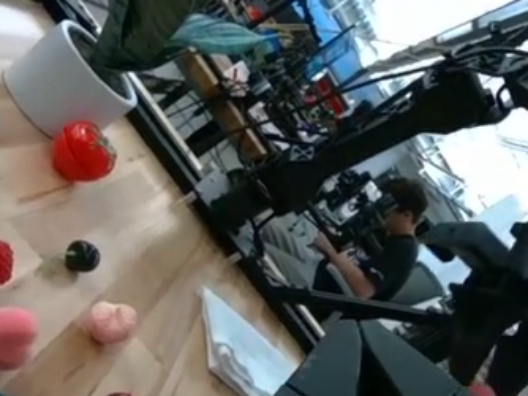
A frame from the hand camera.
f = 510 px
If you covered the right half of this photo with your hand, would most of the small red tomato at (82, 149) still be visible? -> yes
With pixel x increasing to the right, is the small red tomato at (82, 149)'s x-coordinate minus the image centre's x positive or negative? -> negative
